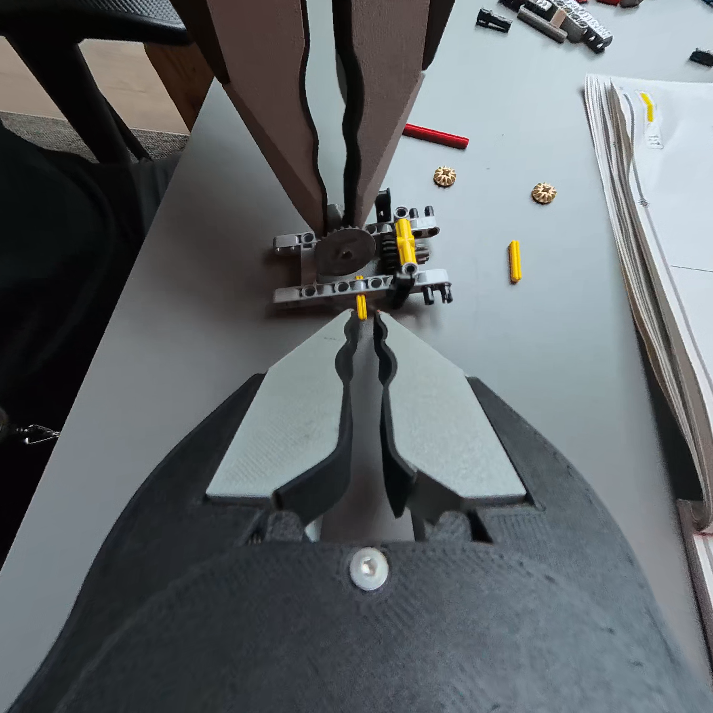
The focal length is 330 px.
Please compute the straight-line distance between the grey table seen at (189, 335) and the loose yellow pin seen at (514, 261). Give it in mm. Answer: 171
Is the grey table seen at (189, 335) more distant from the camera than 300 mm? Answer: No.
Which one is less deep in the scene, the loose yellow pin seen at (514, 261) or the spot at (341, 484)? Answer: spot at (341, 484)
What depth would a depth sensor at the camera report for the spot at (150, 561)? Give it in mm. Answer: 56
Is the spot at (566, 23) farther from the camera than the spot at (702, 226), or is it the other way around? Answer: spot at (566, 23)
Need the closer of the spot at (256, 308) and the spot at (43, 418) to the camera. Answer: spot at (256, 308)
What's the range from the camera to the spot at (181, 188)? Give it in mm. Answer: 188
